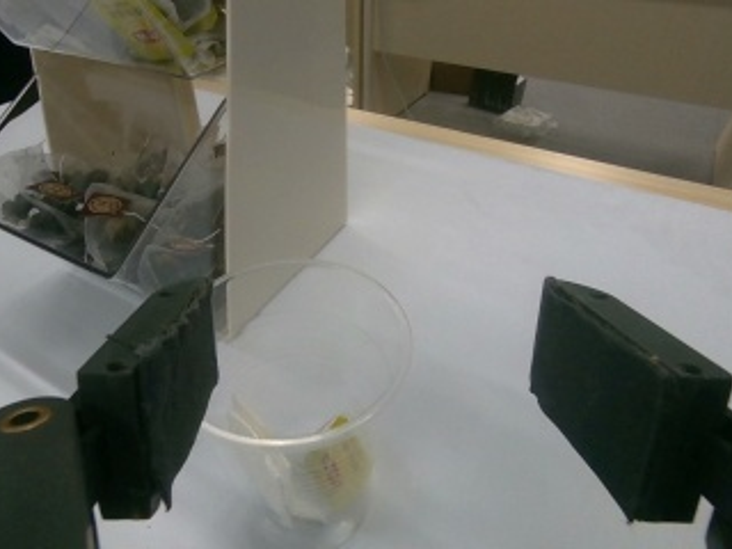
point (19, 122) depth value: 24.6cm
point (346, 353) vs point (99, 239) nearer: point (346, 353)
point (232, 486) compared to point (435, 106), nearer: point (232, 486)
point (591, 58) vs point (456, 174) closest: point (456, 174)
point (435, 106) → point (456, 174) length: 185.2cm
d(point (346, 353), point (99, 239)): 13.4cm
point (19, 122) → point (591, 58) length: 147.9cm
